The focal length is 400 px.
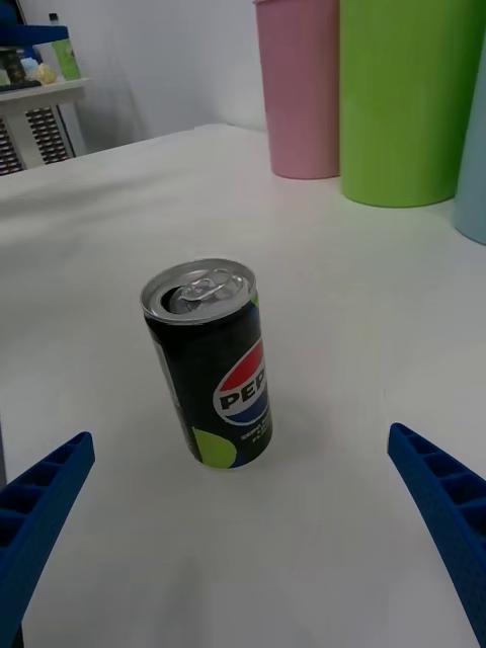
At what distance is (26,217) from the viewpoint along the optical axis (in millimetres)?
616

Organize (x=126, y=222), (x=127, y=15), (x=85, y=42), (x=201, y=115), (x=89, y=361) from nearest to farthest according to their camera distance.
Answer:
(x=89, y=361) < (x=126, y=222) < (x=201, y=115) < (x=127, y=15) < (x=85, y=42)

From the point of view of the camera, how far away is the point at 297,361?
0.922 ft

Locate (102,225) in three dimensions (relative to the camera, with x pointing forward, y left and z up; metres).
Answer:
(0.548, 0.188, 0.141)

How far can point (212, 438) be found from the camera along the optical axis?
0.201m

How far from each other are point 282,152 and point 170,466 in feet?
1.706

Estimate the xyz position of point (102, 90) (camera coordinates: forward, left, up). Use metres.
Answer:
(1.745, 0.603, 1.049)

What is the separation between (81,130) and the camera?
7.643ft

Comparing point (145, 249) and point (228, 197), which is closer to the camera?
point (145, 249)

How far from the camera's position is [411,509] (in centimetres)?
18.8

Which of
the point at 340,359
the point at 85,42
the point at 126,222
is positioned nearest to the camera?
the point at 340,359

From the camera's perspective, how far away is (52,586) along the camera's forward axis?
17.9 cm

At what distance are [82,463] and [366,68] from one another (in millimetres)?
466

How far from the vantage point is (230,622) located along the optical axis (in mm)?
160

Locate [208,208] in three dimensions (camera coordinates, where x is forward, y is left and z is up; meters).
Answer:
(0.551, 0.043, 0.165)

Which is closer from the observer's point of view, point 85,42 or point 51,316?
point 51,316

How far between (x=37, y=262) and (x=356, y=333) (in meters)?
0.380

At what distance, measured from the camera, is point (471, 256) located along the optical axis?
368mm

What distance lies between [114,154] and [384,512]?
3.073 feet

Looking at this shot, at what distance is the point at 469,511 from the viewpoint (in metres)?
0.095

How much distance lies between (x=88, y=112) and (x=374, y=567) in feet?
7.907

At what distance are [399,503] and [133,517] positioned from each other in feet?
0.435
